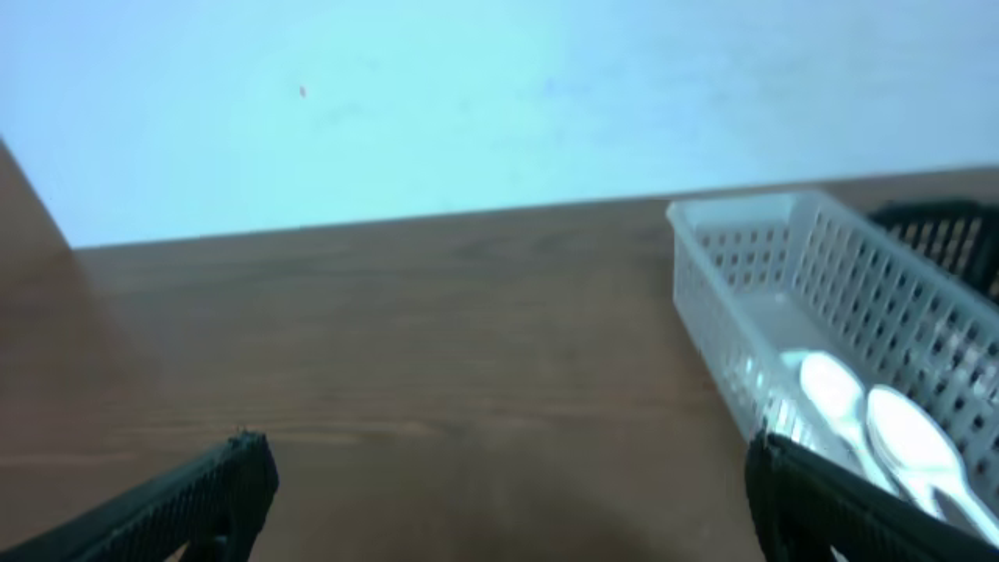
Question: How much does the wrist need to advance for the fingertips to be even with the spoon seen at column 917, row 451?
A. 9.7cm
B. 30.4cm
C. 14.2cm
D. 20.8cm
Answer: C. 14.2cm

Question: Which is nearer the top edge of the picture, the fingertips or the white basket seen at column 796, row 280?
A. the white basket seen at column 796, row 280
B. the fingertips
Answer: A. the white basket seen at column 796, row 280

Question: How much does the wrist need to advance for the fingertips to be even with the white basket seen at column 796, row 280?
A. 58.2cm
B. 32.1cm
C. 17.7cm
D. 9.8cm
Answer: B. 32.1cm

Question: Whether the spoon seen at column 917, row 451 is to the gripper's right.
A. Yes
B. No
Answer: A. Yes

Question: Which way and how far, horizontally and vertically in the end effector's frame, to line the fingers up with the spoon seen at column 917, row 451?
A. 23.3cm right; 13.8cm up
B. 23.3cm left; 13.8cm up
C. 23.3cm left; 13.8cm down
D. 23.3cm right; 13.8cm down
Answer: D. 23.3cm right; 13.8cm down

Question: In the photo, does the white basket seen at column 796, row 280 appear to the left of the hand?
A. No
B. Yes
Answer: A. No

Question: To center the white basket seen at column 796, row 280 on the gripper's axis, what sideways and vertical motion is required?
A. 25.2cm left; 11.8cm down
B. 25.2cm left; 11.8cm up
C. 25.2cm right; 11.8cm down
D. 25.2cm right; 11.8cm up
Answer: C. 25.2cm right; 11.8cm down

